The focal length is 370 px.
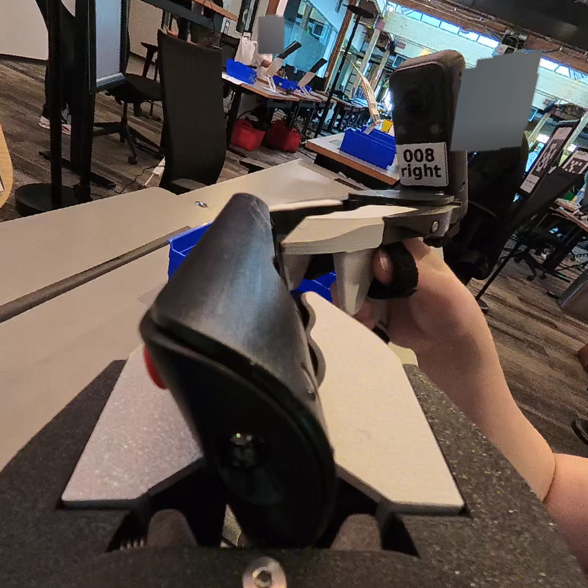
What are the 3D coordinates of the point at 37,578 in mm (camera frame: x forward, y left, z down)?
(47, 36, 40)

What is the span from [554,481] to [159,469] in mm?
399

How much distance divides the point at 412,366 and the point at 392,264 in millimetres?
132

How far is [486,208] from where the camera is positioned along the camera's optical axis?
6.274 feet

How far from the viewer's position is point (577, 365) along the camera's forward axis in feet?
9.330

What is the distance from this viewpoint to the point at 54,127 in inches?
68.44

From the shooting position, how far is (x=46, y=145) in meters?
2.672

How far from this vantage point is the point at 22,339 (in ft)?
1.228

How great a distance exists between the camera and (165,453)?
2.62 inches

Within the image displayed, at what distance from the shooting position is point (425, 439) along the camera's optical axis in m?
0.075

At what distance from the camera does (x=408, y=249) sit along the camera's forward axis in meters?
0.243

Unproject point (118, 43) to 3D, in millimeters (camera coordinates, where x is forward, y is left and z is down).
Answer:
(911, 427, -598)

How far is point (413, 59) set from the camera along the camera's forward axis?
26.5cm

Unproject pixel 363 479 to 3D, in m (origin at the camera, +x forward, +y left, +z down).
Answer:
(0.065, -0.012, 0.034)

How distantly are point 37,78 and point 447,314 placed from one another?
5.401 m

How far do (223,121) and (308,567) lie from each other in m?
1.789
